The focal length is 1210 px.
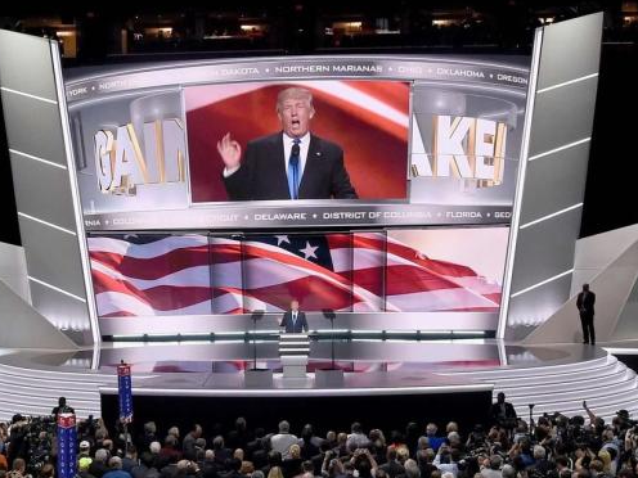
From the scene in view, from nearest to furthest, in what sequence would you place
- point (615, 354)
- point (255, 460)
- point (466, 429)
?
1. point (255, 460)
2. point (466, 429)
3. point (615, 354)

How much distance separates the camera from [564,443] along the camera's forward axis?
16.0 m

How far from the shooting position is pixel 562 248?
2940 cm

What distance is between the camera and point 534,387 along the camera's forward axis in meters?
23.9

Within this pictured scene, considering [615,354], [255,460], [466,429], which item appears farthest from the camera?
[615,354]

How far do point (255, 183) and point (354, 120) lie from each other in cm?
278

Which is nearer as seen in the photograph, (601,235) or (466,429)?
(466,429)

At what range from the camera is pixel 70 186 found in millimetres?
27961

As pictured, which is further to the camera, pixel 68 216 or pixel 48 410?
pixel 68 216

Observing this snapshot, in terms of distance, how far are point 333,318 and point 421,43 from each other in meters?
6.92

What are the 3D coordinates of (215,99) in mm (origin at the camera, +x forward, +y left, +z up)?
(28550, 2467, 3315)

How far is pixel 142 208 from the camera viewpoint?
28.7 meters

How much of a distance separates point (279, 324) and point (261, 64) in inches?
246

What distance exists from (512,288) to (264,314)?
19.7 feet

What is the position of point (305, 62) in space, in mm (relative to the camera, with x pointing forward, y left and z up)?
(28338, 331, 4143)

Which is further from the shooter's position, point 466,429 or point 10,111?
point 10,111

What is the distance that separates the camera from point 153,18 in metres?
39.5

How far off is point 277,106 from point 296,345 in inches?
240

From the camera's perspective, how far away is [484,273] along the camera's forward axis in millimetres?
29501

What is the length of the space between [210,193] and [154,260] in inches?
84.2

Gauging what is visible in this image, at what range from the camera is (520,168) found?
28.8 metres

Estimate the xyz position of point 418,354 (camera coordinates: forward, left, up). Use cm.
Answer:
(2762, -224, -262)

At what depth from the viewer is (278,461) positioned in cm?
1495
